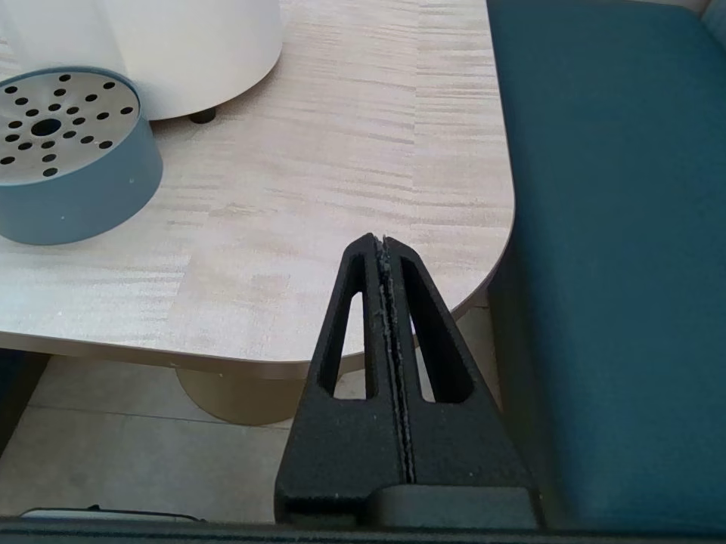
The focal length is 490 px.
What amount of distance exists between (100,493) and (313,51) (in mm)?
899

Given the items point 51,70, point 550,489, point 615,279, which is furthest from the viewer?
point 615,279

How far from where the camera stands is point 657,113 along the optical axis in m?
0.922

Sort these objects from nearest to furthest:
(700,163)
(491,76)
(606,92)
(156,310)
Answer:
(156,310) → (491,76) → (700,163) → (606,92)

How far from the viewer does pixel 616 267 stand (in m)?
0.701

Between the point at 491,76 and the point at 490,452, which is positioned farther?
the point at 491,76

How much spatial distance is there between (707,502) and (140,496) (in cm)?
88.4

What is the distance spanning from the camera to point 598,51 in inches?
41.33

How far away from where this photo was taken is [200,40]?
12.72 inches

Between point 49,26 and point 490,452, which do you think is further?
point 49,26

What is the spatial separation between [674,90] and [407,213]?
2.979 feet

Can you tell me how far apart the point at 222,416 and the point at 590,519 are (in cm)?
71.6

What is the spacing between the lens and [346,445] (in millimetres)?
74

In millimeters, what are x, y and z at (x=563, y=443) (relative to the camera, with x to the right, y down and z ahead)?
(226, 196, 567)

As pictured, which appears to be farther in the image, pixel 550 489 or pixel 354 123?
pixel 550 489

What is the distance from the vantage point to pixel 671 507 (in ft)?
1.681

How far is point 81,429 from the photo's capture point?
972 millimetres

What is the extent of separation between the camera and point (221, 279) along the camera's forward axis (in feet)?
0.933

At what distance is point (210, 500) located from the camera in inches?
35.37

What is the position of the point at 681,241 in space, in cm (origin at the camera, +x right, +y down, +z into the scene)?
(46.0, -4.4, 73.4)

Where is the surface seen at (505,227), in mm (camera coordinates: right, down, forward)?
(93, -29, 327)

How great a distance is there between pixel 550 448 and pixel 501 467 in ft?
1.900

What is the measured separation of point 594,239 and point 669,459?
0.313 m
